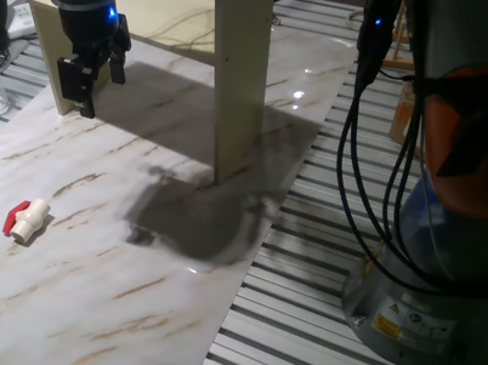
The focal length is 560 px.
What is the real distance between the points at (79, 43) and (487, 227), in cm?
52.4
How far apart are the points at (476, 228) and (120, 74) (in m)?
0.54
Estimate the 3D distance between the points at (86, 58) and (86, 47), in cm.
1.4
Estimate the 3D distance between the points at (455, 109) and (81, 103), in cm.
48.8
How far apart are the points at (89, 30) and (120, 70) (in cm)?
13.3
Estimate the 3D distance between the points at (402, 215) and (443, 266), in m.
0.08
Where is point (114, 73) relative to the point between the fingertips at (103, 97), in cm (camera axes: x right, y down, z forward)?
1.5, -4.0, 1.4
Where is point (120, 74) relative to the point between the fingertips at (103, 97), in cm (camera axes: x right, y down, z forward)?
2.5, -3.7, 1.0
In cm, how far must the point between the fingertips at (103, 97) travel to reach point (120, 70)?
4.9
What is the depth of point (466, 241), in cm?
55.2
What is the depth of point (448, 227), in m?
0.55
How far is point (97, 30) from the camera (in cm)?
72.0
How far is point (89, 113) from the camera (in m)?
0.80
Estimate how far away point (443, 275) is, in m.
0.66
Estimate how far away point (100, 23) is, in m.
0.71
